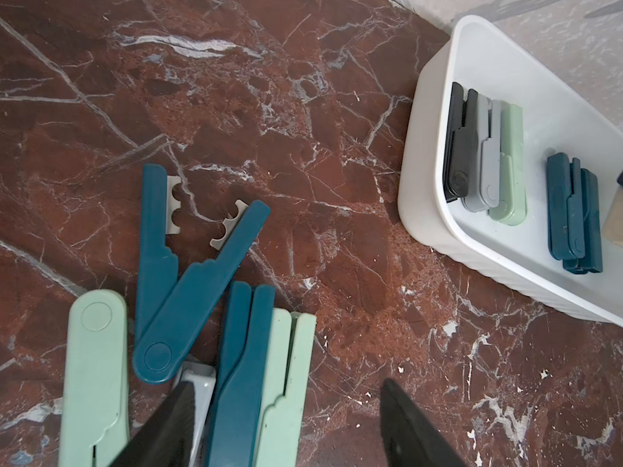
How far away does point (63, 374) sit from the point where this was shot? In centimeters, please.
18.8 centimeters
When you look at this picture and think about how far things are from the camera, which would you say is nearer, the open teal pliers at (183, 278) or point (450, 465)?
point (450, 465)
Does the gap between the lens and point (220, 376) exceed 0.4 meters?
no
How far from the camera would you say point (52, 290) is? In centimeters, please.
19.2 centimeters
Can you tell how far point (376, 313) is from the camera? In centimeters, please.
30.5 centimeters
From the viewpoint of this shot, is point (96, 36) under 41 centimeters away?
yes
